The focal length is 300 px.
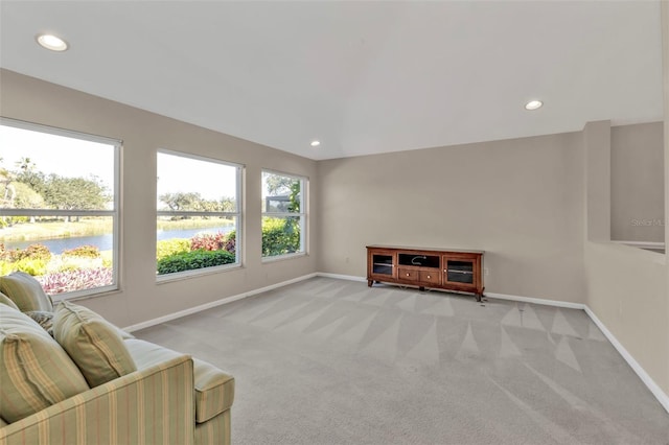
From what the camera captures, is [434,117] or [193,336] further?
[434,117]

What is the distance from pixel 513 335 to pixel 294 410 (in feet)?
7.92

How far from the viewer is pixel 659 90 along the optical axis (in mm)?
2932

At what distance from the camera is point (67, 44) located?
85.9 inches

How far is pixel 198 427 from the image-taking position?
132 cm

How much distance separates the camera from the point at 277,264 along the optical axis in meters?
5.23

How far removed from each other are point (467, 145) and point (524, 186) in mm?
1038

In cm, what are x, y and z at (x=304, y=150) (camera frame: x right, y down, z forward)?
(-54, -129, 539)

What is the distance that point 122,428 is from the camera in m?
1.06

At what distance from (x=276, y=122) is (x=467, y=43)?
242cm

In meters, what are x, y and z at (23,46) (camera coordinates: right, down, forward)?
(-2.27, -1.28, 2.18)

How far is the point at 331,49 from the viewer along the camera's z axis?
7.69 feet

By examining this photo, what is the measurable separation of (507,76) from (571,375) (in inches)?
102

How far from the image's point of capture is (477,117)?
3721mm

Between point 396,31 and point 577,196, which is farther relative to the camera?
point 577,196

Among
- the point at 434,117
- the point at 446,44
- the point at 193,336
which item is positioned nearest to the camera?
the point at 446,44

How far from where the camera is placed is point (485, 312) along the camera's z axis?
12.6 feet

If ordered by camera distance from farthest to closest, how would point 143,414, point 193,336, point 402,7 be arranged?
point 193,336 → point 402,7 → point 143,414

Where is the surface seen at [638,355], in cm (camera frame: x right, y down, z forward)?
(241, 106, 237)

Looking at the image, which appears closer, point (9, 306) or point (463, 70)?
point (9, 306)

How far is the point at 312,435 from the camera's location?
173 centimetres

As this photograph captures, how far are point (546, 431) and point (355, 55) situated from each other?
287 centimetres

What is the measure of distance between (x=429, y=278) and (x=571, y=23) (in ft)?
11.5
